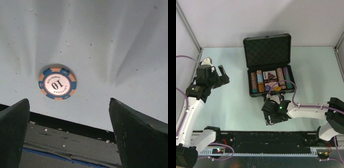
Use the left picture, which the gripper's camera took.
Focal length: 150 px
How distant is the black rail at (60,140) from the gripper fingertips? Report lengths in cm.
8.6 centimeters
